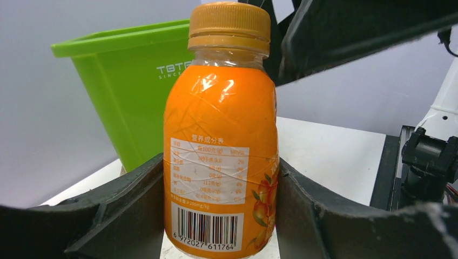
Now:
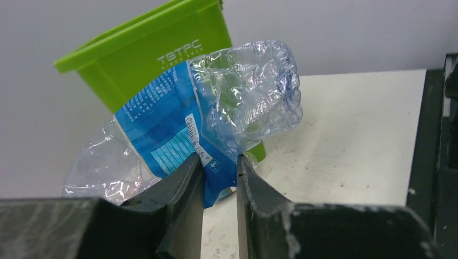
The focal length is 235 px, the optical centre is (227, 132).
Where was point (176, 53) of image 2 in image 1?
[176, 66]
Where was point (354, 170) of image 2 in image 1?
hidden
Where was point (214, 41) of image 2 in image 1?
hidden
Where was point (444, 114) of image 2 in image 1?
[397, 175]
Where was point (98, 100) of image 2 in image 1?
[77, 94]
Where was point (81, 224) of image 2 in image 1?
on the gripper
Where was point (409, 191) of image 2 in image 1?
hidden
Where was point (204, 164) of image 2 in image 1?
moved
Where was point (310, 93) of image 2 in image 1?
[285, 134]
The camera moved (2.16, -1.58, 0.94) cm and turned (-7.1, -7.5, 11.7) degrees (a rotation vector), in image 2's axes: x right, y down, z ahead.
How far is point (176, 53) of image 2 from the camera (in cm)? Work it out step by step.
Match in image 1: (176, 66)
Lens distortion: small
Without the rotation = (176, 66) rotated by (7.1, 7.5, -11.7) degrees = (190, 44)
Parallax in x = 190 - 176 = 14 px
Pixels from centre = 190 - 227 = -37 px
Depth = (focal length * move right - pixels from centre * move ahead) / parallax = (235 * 2.16 - (-37) * 0.94) / 14 = (507.6 - (-34.78)) / 14 = 542.38 / 14 = 38.7 cm
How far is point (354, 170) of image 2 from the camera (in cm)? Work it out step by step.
Match in image 1: hidden, so can't triangulate
Depth by eye: about 45.6 cm
